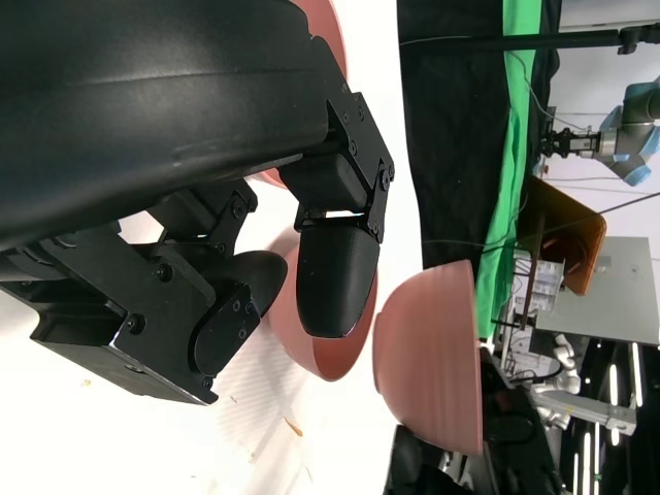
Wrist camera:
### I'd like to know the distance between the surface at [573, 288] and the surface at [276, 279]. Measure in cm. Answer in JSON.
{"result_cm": 121.6}

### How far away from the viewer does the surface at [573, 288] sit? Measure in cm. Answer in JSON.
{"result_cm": 113.0}

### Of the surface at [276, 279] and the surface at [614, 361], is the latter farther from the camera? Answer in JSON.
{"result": true}

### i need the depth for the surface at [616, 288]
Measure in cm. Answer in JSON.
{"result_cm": 142.9}

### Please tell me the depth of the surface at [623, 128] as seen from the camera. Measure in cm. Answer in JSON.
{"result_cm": 110.1}

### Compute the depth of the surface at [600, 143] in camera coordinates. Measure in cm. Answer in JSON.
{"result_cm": 114.2}

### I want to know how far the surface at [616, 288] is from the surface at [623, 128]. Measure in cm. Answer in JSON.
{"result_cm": 60.8}

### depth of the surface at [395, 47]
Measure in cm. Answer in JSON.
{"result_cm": 48.7}

